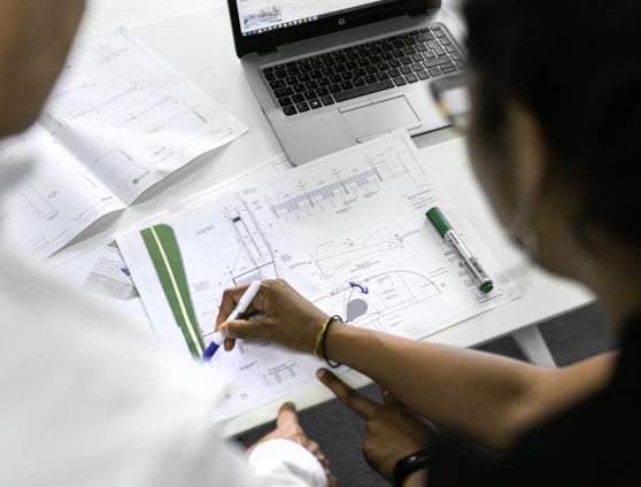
How far are the laptop keyboard seen at (363, 68) and the green marker seen at (460, 249) from each other? Roughly is fine. approximately 0.4 m
I'm trying to tell which is farther from the camera, the laptop keyboard seen at (363, 68) or the white and blue pen seen at (232, 316). the laptop keyboard
Is the architectural blueprint seen at (314, 252) nearer the camera than the eyeglasses seen at (454, 99), or is it the reverse? the eyeglasses
Longest side of the laptop keyboard seen at (363, 68) — how long? Roughly is fine. approximately 0.3 m
